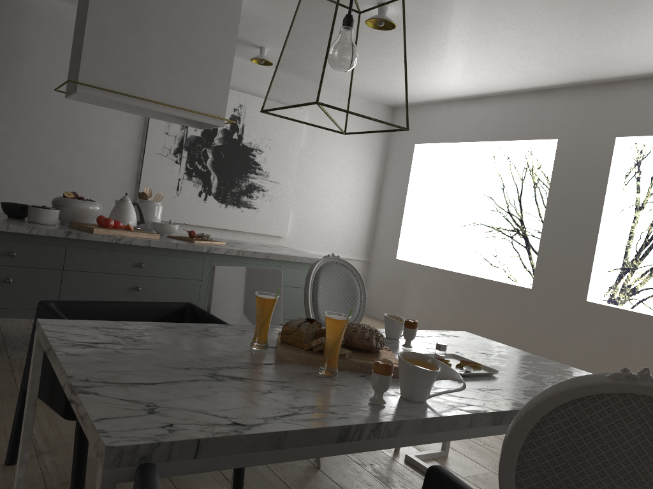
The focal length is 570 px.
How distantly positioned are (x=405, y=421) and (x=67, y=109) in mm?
4334

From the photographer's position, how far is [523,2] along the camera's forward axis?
319 centimetres

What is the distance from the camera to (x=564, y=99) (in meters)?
4.65

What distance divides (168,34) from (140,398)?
2.87 meters

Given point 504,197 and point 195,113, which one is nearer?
point 195,113

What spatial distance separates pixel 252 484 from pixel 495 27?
10.0 ft

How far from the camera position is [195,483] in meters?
1.99

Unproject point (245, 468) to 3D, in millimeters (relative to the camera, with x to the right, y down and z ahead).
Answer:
(-308, 858, 2159)

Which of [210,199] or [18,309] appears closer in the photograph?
[18,309]

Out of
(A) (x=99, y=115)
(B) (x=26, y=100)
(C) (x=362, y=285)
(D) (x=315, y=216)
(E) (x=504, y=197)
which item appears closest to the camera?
(C) (x=362, y=285)

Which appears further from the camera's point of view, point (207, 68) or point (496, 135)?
point (496, 135)

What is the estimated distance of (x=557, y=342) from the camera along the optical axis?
4470 mm

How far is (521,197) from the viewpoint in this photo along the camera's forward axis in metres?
5.38

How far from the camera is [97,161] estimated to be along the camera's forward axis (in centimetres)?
479

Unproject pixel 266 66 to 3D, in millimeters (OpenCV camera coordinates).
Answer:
(-588, -1739, 5519)

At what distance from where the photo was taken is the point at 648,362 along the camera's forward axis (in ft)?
12.8

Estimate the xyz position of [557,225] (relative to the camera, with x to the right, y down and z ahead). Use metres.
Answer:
(1.87, -0.16, 4.58)

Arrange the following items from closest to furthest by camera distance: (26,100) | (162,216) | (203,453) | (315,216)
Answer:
1. (203,453)
2. (26,100)
3. (162,216)
4. (315,216)

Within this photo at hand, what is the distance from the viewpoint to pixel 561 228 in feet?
14.9

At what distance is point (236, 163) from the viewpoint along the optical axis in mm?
5438

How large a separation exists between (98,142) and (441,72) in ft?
9.72

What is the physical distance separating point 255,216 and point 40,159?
1.96 meters

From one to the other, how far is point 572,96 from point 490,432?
3926mm
